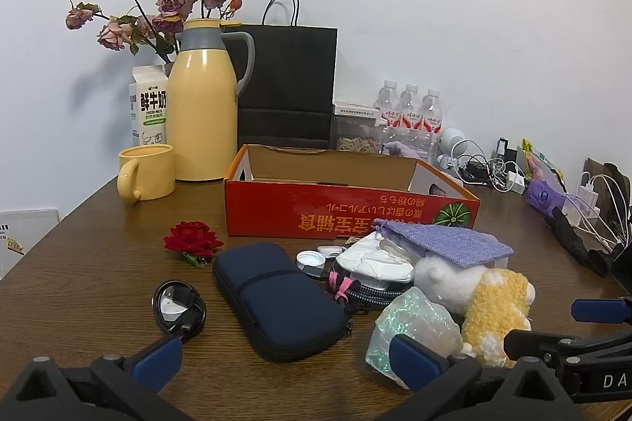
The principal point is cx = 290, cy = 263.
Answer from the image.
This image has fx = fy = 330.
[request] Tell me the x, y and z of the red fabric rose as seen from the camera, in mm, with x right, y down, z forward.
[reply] (-100, -20, 332)
